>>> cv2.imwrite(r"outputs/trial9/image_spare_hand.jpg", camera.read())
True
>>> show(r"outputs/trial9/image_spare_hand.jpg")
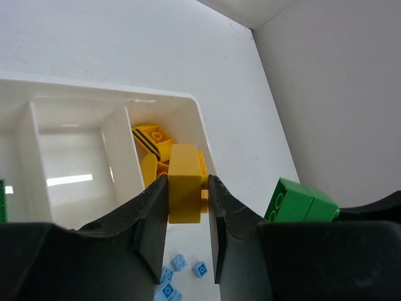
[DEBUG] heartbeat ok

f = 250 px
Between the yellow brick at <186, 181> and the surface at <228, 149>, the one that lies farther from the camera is the surface at <228, 149>.
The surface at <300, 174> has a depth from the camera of 0.698 metres.
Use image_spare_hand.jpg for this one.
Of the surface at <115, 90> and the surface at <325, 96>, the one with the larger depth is the surface at <325, 96>.
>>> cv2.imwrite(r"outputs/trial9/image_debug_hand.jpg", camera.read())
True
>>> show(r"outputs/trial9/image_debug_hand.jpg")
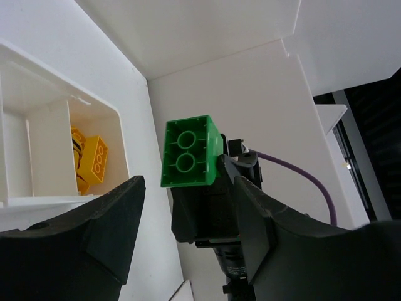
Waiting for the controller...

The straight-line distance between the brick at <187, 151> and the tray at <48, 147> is 0.231 metres.
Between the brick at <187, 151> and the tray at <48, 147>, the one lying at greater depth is the tray.
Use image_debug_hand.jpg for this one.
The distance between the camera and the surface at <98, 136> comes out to 0.354 metres.
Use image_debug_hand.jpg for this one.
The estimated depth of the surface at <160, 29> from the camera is 0.695 metres.
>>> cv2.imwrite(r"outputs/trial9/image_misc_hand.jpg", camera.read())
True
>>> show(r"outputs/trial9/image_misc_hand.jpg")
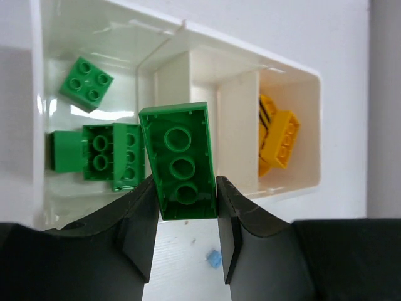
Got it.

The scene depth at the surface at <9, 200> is 0.189 metres.
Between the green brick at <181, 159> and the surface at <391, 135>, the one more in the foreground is the green brick at <181, 159>.
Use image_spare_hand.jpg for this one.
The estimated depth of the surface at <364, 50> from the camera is 0.582 metres.
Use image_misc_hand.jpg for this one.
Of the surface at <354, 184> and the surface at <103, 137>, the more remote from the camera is the surface at <354, 184>.
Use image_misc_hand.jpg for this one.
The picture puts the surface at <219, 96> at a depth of 0.305 metres.
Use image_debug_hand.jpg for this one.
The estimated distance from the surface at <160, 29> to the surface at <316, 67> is 0.788 metres.
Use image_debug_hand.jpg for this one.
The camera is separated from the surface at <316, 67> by 1.133 metres.
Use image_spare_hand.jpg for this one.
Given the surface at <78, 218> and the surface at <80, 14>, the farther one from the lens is the surface at <80, 14>.
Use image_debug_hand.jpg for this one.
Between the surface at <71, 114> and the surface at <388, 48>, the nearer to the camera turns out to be the surface at <71, 114>.
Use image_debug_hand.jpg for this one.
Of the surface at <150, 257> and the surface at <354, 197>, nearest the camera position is the surface at <150, 257>.
